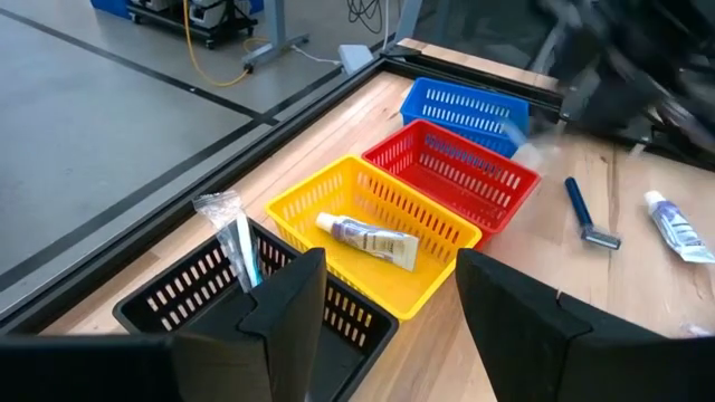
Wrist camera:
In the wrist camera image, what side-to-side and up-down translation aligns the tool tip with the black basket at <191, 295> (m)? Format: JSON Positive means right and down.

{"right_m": -0.140, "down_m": 0.104}

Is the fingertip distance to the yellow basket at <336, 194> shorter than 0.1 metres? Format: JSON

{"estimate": false}

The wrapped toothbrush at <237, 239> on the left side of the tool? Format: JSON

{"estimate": true}

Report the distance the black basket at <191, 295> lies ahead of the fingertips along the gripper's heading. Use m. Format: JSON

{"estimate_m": 0.138}

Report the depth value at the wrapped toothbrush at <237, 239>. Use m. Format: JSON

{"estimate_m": 0.275}

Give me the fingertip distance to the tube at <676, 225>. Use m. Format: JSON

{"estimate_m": 0.428}

